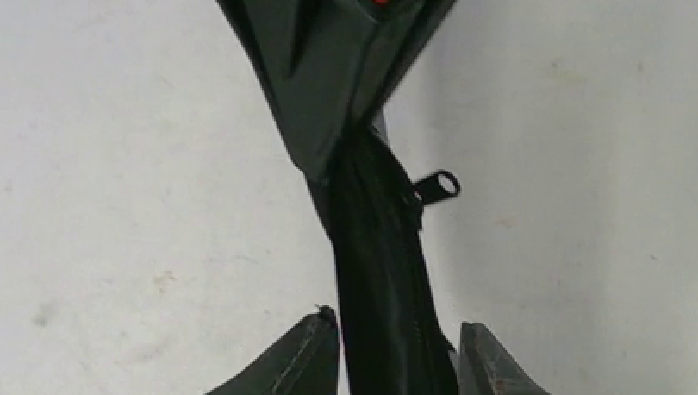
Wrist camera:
Q1. camera to pixel (288, 369) distance pls
(Unit: metres)
A1. About 0.112 metres.

Q2. How far away does pixel (42, 26) sit from the point where this was shot (metres)?
A2. About 0.593 metres.

Q3. For pixel (335, 164) and pixel (102, 185), which is farther from the camera?
A3. Pixel (102, 185).

